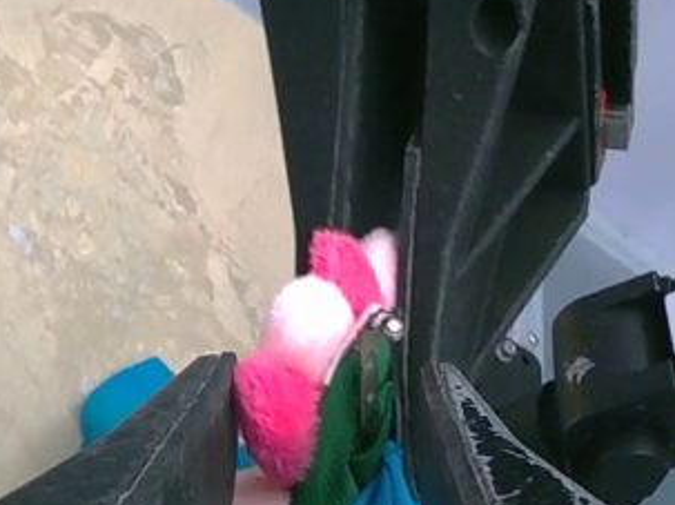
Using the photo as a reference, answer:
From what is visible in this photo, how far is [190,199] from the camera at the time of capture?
0.504 m

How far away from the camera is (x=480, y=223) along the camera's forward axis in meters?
0.174

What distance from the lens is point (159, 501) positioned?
9.9cm

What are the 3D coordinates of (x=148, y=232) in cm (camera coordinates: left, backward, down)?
(9.2, -47.4, -1.0)

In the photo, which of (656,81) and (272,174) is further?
(656,81)

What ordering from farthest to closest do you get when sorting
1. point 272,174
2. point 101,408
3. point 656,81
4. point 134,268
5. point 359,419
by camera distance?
point 656,81 → point 272,174 → point 134,268 → point 101,408 → point 359,419

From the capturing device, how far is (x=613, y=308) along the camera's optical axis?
0.449 metres

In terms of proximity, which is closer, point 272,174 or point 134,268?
point 134,268

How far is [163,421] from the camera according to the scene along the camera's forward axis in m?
0.114

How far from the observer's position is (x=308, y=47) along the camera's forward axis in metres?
0.168

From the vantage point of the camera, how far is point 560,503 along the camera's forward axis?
3.52 inches

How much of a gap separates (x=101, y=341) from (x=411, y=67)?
0.917ft

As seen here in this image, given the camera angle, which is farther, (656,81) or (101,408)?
(656,81)

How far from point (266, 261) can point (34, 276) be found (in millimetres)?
133

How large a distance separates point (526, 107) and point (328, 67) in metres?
0.045

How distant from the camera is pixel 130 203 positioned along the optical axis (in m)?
0.475

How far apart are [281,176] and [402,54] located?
1.252ft

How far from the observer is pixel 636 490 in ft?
1.454

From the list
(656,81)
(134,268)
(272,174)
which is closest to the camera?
(134,268)

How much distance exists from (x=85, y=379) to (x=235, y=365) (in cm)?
28.0

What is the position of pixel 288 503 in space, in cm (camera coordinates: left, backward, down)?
(0.7, -14.5, 3.7)

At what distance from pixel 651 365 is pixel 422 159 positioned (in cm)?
30.0

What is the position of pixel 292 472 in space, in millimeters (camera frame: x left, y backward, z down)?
(6, -143, 32)
